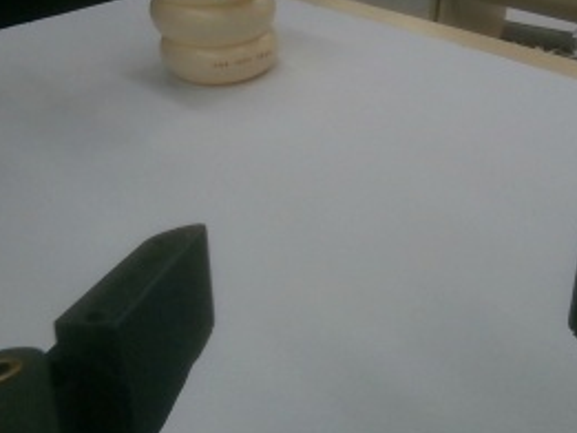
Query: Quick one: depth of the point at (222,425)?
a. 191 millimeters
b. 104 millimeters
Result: a.
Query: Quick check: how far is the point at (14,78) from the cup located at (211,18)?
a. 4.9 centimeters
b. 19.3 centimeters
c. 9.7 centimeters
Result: b.
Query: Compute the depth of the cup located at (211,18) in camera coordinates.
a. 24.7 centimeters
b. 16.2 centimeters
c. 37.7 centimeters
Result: c.
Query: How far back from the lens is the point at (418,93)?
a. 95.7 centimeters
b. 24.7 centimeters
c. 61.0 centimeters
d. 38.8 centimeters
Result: d.
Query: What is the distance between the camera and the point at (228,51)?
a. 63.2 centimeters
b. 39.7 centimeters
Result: b.
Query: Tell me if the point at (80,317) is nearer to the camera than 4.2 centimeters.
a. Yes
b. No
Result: b.
